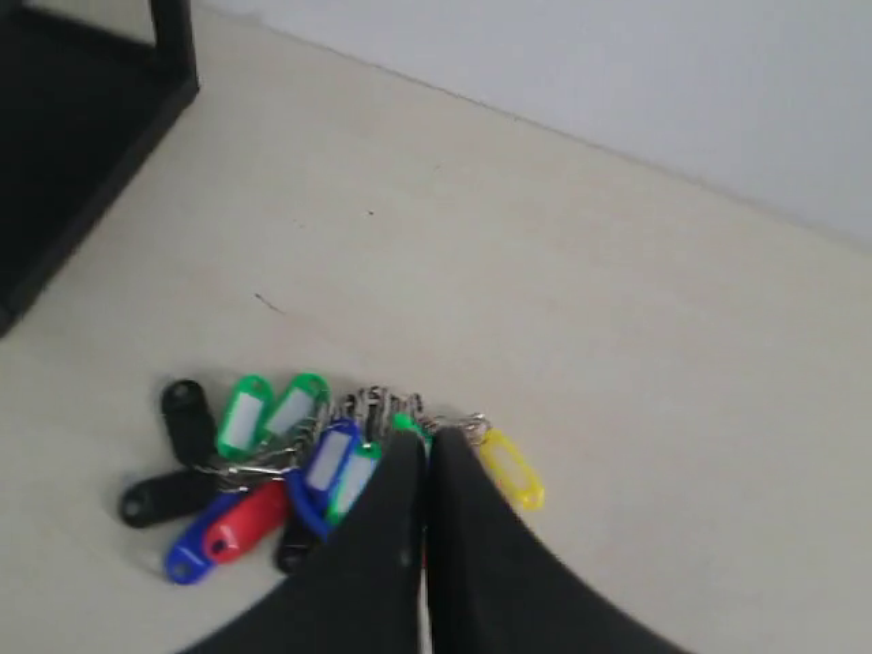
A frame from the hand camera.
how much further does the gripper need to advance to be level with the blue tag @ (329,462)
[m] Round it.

0.19 m more.

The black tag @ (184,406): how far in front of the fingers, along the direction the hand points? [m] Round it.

Around 0.21 m forward.

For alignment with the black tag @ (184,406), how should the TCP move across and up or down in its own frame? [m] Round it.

In the gripper frame, pointing the fingers straight at the black tag @ (184,406) calls for a shift of 0.13 m left and 0.10 m down.

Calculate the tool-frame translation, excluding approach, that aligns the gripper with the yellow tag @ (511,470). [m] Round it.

It's 0.05 m right and 0.15 m down in the gripper's frame.

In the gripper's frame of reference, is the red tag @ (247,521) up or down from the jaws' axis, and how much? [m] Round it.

The gripper's vertical error to the red tag @ (247,521), expressed in its own frame, is 0.14 m down.

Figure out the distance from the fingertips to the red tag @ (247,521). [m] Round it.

The gap is 0.24 m.

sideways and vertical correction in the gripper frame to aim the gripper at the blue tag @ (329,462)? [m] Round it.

The sideways and vertical offset from the gripper's axis to the blue tag @ (329,462) is 0.05 m left and 0.12 m down.

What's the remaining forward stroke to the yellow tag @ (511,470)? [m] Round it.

About 0.22 m along the axis.

